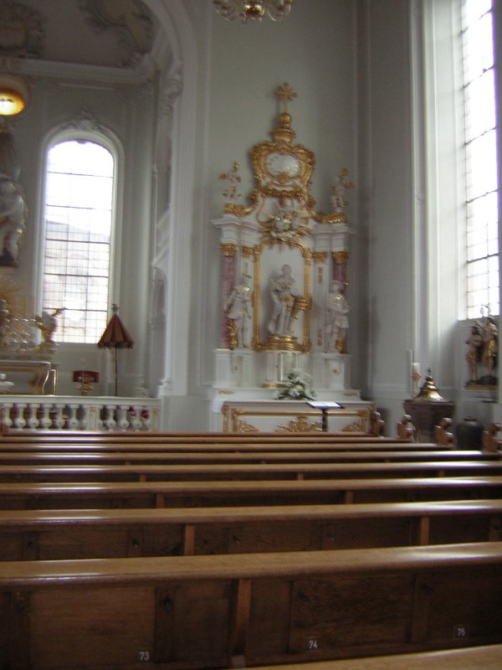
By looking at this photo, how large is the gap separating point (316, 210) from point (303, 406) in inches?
131

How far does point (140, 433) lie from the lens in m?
5.92

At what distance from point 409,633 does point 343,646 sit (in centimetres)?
24

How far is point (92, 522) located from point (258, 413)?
676cm

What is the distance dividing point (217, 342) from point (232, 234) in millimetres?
1635

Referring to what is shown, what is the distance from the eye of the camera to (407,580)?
2.07 meters

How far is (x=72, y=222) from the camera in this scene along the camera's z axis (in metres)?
15.0

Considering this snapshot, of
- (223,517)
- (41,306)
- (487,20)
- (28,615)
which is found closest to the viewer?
(28,615)

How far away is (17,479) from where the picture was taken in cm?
336

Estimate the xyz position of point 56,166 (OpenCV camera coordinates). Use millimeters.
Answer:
(-4444, -3852, 14977)

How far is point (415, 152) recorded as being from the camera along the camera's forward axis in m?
9.37

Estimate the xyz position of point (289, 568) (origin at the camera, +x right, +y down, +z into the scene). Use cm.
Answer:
(11, 64, 180)

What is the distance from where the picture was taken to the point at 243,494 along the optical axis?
10.0ft

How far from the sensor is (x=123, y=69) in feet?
47.8

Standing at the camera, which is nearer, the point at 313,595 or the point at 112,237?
the point at 313,595

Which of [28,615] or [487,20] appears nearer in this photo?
[28,615]

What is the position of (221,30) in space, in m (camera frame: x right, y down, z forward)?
(-0.47, -4.83, 10.41)

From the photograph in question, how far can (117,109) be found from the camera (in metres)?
14.9

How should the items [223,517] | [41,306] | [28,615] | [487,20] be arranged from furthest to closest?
[41,306] > [487,20] > [223,517] > [28,615]

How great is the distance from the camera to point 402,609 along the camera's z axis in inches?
80.7

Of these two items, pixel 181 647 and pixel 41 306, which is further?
pixel 41 306

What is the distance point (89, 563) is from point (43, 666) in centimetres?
30

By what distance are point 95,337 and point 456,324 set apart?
330 inches
